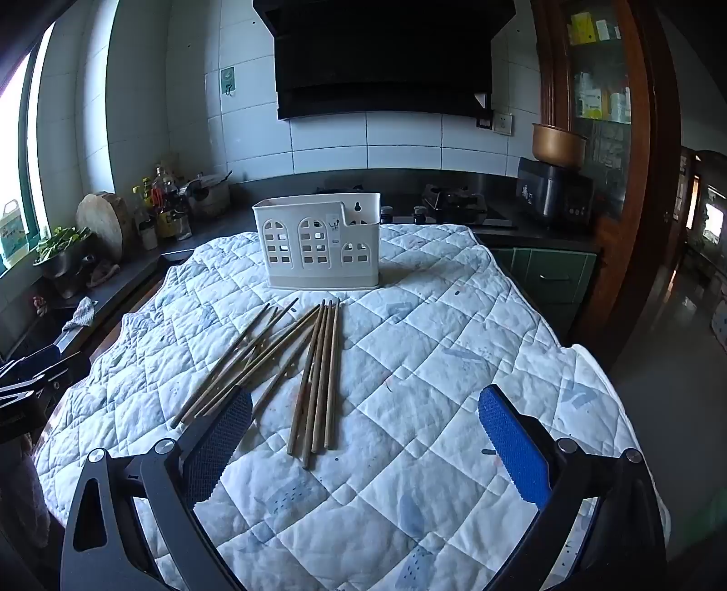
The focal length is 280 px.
chopsticks in frame	yes
black appliance pixel	x=555, y=191
holder in view	yes
pixel of the stove	x=455, y=205
